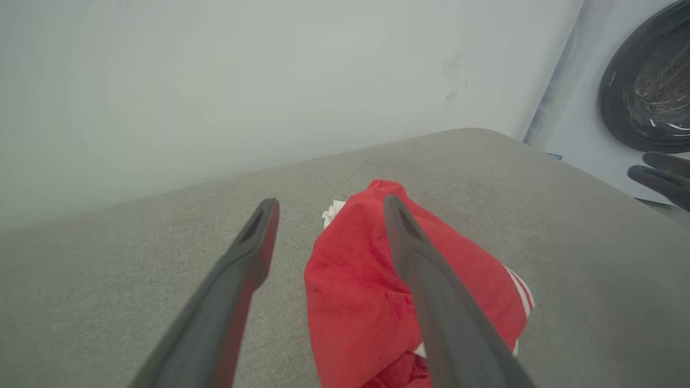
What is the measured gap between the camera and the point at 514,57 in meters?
0.810

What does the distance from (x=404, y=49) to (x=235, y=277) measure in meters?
0.693

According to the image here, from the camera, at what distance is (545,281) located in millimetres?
280

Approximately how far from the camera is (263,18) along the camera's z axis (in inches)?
18.85

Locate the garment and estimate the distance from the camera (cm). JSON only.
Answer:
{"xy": [356, 291], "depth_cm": 21.0}

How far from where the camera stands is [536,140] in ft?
3.204

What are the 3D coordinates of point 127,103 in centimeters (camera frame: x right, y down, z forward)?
(-37.8, -14.5, 45.1)

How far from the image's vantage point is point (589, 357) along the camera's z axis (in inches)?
8.89

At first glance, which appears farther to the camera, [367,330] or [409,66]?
[409,66]

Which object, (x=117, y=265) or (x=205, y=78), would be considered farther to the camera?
(x=205, y=78)

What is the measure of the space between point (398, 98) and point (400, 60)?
0.307ft

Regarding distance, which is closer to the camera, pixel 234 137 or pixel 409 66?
pixel 234 137

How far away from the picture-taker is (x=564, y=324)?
0.247 m

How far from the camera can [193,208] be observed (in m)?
0.364

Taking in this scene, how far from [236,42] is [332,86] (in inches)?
8.43

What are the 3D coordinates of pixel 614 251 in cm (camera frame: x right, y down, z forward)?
(35.0, 8.4, 32.2)

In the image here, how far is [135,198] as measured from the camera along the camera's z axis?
53.3 centimetres

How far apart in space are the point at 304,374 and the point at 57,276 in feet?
0.943
